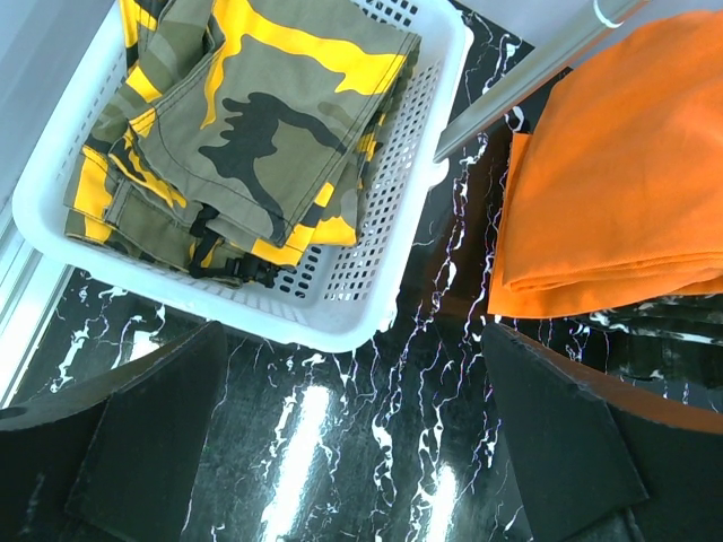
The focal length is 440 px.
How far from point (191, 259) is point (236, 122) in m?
0.131

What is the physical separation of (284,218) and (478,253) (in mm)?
242

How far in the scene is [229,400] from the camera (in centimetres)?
40.3

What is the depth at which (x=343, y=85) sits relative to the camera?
16.35 inches

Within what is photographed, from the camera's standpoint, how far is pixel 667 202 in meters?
0.327

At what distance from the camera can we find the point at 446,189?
50.7 cm

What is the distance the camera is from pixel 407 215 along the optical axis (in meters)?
0.368

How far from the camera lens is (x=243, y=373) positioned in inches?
16.14

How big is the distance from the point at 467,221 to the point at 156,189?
32.8 centimetres

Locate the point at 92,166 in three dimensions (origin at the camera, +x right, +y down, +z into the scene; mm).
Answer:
(-191, -77, 307)

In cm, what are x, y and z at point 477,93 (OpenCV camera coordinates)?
(14.1, -22.5, 54.2)

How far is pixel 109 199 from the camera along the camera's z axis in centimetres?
31.3

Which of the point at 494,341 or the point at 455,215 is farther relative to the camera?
the point at 455,215

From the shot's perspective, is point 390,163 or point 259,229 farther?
point 390,163

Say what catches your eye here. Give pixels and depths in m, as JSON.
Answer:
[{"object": "basket", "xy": [339, 328], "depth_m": 0.349}, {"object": "orange trousers", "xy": [610, 191], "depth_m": 0.374}]

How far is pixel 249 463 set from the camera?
1.312ft

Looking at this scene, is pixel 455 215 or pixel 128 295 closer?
pixel 128 295

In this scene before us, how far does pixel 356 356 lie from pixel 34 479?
0.391 metres
